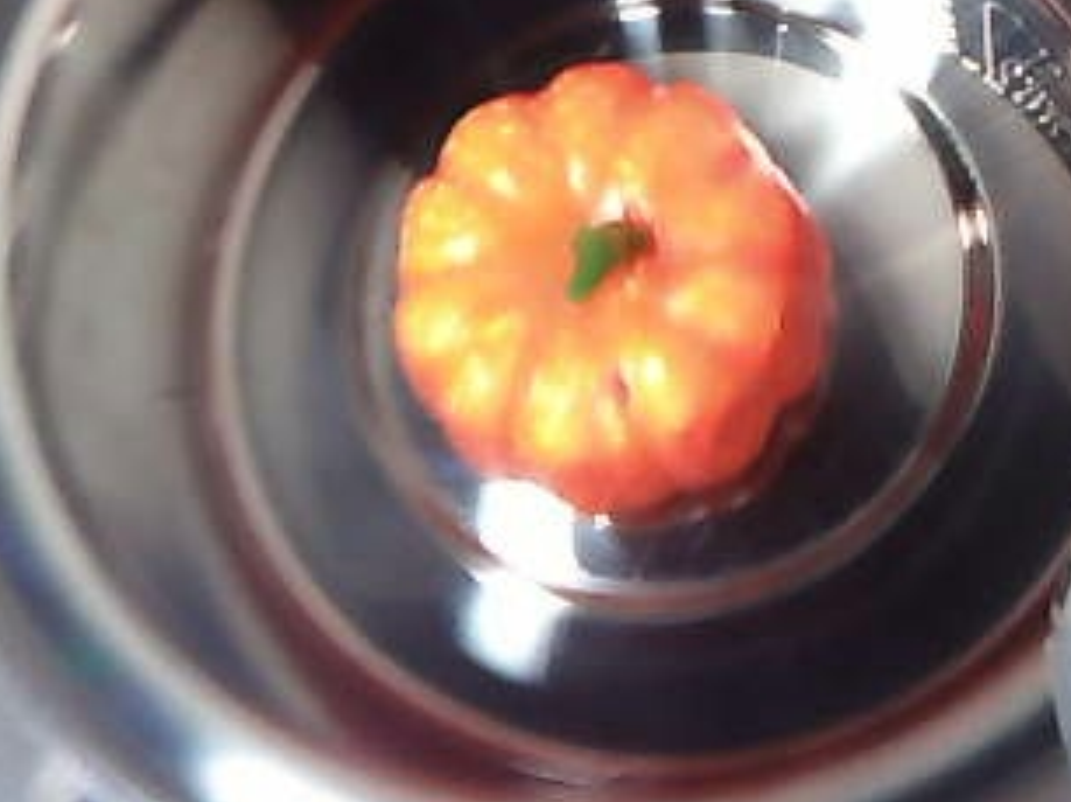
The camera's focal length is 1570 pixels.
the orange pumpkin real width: 7.3 cm.
